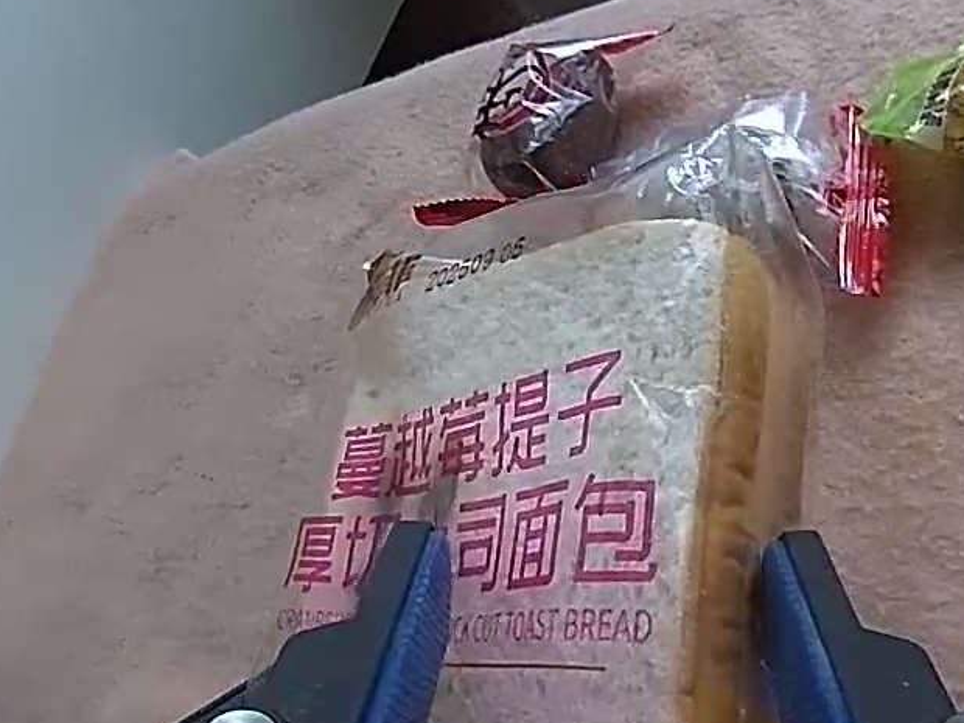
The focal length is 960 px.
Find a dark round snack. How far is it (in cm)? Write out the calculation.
Location: (548, 125)
Endpoints: (476, 122), (618, 122)
Span in pixels = 618 − 476 = 142 px
Real span ≈ 3.9 cm
Distance = focal length × real span ÷ span in pixels = 960 × 3.9 ÷ 142 = 26.4 cm
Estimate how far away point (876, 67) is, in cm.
22.8
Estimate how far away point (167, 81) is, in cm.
56.4
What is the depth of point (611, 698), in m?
0.107
